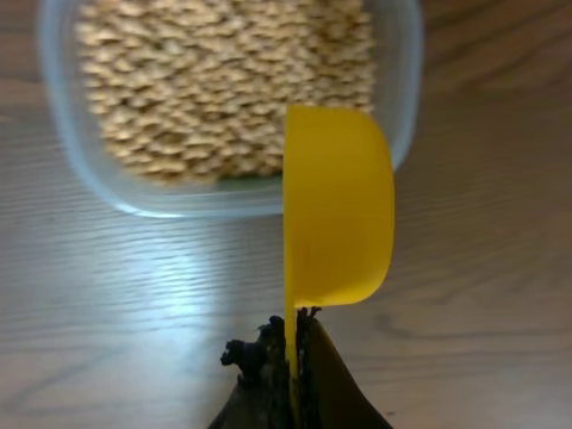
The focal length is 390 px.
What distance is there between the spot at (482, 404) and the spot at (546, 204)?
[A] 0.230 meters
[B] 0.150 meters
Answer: [A]
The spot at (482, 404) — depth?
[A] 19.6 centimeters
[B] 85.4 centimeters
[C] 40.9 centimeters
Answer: [C]
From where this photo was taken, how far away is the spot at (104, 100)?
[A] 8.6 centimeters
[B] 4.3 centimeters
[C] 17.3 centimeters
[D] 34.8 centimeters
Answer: [C]
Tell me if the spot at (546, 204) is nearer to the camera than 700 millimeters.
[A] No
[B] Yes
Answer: [B]
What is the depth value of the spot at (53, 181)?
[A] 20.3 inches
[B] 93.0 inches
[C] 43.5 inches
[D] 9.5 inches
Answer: [D]
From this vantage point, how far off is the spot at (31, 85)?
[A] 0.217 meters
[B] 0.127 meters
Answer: [A]
